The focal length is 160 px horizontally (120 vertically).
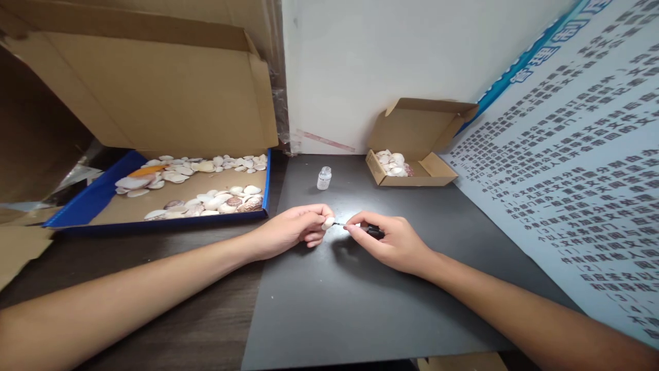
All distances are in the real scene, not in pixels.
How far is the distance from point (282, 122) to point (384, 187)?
28.7 cm

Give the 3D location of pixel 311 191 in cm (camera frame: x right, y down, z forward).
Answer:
(-2.7, 2.1, 33.2)

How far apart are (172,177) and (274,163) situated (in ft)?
0.637

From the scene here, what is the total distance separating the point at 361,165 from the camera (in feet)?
1.402

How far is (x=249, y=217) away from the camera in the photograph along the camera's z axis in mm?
259

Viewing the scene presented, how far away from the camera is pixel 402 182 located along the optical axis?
353 millimetres

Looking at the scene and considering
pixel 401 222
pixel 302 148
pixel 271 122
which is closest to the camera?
pixel 401 222

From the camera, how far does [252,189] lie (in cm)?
31.4

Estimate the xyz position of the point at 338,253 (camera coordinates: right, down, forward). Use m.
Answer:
(0.021, 0.137, 0.240)

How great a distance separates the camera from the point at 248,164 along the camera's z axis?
35.7 centimetres

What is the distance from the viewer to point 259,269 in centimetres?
21.7

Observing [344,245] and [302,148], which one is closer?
[344,245]

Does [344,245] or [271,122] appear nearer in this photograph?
[344,245]

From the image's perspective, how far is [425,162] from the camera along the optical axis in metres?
0.445

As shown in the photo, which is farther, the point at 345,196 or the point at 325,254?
the point at 345,196

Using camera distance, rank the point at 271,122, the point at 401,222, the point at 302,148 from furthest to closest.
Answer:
the point at 302,148, the point at 271,122, the point at 401,222

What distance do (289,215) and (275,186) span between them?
14.1cm

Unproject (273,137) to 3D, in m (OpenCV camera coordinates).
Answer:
(-0.106, -0.127, 0.338)

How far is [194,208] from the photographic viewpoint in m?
0.265

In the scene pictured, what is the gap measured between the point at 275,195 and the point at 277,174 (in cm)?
7.2

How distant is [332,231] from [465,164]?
369 millimetres

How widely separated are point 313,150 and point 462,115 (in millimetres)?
339

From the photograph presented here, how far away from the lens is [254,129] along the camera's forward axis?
0.336 metres
